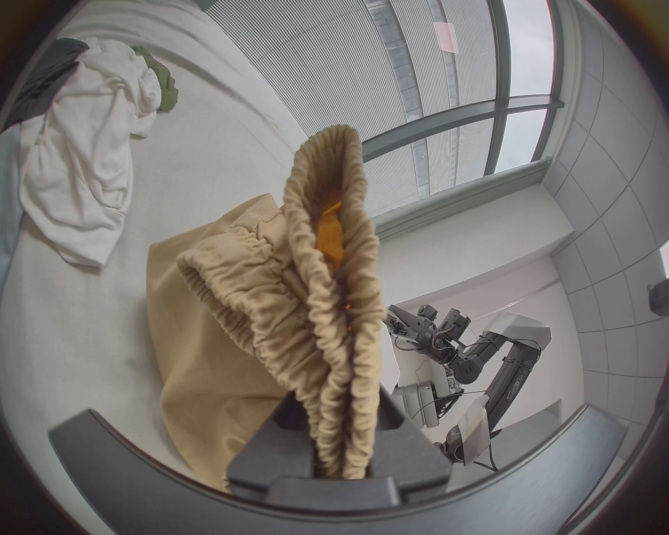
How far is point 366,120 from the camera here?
104.9cm

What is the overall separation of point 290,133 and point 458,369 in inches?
37.73

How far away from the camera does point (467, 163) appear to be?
1.330 metres

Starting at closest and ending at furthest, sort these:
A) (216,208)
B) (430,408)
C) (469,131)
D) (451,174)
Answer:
(216,208), (469,131), (451,174), (430,408)

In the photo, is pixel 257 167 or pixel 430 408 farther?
pixel 430 408

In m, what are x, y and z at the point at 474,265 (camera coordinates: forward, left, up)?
(1.617, -1.503, 0.024)

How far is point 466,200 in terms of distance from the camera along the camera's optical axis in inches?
63.74

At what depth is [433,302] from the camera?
2.132 meters

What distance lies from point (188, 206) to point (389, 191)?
1.672 meters

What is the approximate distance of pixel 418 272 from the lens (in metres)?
1.853

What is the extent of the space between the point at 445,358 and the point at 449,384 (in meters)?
2.099

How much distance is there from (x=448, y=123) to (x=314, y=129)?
0.988 metres

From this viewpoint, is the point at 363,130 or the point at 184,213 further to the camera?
the point at 363,130

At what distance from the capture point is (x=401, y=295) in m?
1.877

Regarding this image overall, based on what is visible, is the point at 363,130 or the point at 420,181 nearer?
the point at 363,130

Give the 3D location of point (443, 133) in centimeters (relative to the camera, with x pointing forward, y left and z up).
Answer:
(106.6, -85.9, 105.1)

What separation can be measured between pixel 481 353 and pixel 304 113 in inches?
55.88

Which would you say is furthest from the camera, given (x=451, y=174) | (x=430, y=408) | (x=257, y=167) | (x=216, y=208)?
(x=430, y=408)

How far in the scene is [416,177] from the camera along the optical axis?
1.443m

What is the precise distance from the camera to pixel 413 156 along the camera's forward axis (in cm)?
125.6

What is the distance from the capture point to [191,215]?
0.187m

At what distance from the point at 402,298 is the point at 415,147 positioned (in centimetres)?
145.8

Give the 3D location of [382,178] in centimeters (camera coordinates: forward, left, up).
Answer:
(142.8, -41.7, 77.0)
